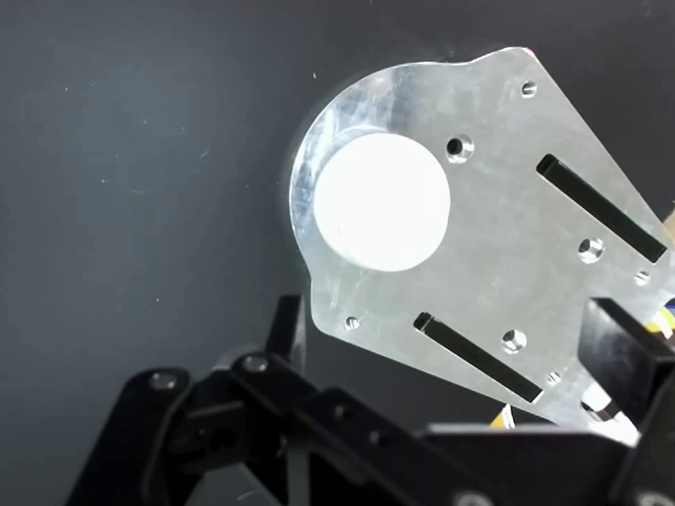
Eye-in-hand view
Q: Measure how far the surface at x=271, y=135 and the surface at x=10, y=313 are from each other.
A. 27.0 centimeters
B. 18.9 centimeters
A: B. 18.9 centimeters
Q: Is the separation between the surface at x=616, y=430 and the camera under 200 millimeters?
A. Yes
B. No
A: B. No
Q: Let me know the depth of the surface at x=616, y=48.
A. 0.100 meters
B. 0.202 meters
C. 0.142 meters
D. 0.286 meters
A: D. 0.286 meters
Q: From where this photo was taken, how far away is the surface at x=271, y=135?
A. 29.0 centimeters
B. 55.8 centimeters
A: A. 29.0 centimeters
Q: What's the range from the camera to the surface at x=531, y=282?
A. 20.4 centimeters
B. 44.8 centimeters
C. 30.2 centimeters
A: C. 30.2 centimeters
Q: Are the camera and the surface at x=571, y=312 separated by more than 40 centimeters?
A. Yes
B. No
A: B. No
